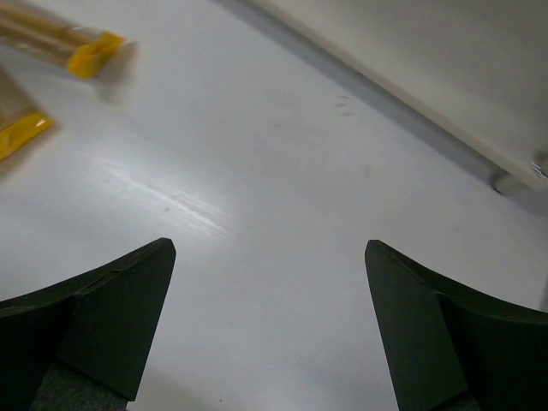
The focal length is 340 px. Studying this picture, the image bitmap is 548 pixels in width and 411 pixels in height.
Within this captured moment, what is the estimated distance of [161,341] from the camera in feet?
1.136

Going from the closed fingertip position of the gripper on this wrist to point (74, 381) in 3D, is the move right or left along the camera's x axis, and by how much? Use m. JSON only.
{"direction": "left", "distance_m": 0.044}

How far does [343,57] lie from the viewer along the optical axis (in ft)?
1.158

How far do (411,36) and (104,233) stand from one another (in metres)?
0.392

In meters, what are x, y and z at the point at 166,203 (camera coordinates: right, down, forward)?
(-0.129, 0.000, 0.375)

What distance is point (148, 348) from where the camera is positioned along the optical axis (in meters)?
0.124

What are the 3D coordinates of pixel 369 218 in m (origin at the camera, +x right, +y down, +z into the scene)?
(0.099, 0.018, 0.378)

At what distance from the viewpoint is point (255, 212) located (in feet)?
1.232

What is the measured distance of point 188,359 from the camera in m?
0.343

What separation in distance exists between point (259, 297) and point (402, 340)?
26.7 cm

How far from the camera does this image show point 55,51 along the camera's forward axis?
0.355 meters

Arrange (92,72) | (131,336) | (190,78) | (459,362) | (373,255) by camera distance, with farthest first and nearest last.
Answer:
(190,78)
(92,72)
(373,255)
(131,336)
(459,362)

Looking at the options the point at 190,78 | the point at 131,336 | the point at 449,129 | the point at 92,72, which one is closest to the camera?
the point at 131,336

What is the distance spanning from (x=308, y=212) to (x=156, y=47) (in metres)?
0.278

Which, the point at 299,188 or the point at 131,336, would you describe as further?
the point at 299,188

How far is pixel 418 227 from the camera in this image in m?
0.378

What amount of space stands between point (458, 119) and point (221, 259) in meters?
0.283

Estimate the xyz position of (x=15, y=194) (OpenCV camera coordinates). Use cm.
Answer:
(-29.8, -0.9, 37.2)

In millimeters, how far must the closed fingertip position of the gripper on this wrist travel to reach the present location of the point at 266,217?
226

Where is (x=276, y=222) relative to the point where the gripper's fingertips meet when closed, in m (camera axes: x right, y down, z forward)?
(0.000, 0.002, 0.225)

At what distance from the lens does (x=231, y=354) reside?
13.60 inches

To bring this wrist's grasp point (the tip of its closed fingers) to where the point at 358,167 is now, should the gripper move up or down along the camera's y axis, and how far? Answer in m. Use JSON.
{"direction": "up", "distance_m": 0.060}

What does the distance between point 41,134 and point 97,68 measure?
4.09 inches

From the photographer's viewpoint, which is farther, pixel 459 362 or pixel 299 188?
pixel 299 188

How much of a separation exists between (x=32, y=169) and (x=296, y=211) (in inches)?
11.95

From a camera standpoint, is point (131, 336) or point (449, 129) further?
point (449, 129)

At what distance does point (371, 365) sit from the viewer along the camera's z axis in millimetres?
348
